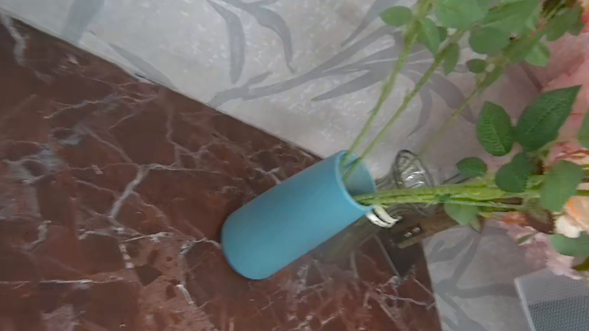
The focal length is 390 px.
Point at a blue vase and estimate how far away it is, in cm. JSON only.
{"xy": [306, 208], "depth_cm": 44.0}
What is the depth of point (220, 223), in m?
0.55
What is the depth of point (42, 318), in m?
0.36
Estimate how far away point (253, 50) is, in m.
0.57
